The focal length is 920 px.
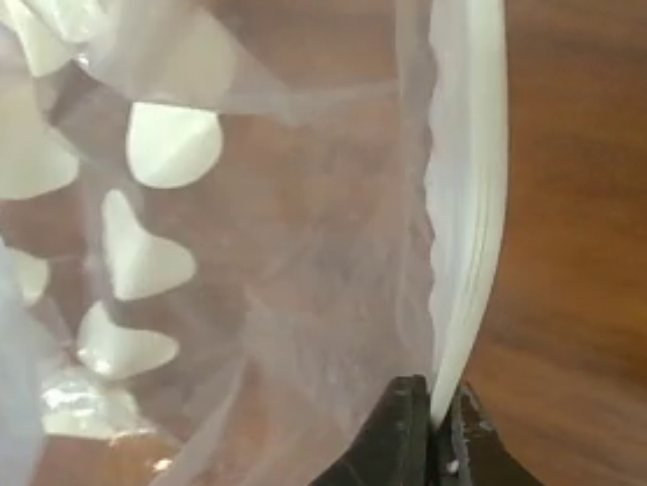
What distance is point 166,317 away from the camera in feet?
0.813

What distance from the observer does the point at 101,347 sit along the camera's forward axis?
0.845ft

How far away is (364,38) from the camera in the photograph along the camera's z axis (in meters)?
0.202

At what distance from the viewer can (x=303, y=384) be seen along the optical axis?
0.233 metres

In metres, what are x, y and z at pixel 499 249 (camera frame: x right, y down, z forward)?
(0.035, 0.001, 0.181)

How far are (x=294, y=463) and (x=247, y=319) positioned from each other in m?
0.039

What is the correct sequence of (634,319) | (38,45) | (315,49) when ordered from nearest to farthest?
(634,319)
(315,49)
(38,45)

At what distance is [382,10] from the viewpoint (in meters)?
0.198

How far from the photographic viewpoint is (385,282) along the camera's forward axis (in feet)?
0.701

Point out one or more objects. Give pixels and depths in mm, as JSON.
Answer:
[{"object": "zipper strip", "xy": [475, 66], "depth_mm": 185}, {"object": "dotted bag", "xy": [98, 205], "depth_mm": 247}]

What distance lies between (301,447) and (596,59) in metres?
0.123

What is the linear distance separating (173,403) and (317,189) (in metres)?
0.078

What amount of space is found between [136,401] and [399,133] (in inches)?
4.38

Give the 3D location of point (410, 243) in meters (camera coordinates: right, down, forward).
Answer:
(0.020, 0.000, 0.208)

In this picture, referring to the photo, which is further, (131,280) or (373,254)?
(131,280)

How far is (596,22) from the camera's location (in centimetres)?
17.3

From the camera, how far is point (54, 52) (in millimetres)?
241

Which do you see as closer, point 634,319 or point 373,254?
point 634,319
